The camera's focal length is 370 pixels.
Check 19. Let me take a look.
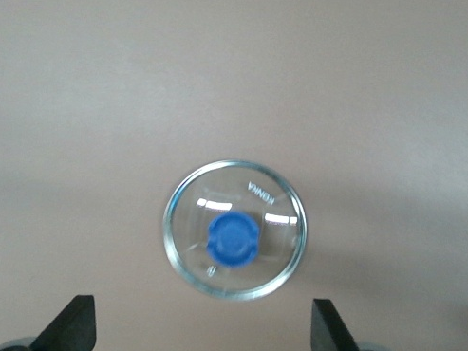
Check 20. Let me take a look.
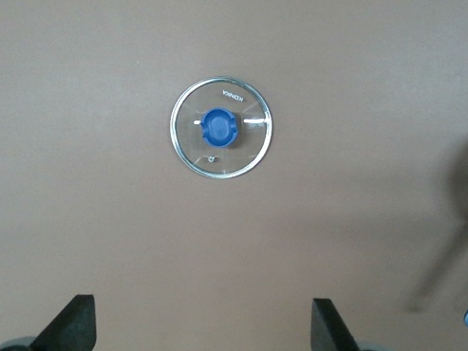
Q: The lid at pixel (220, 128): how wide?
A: about 175 millimeters
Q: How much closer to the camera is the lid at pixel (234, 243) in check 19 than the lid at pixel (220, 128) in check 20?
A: 176 millimeters
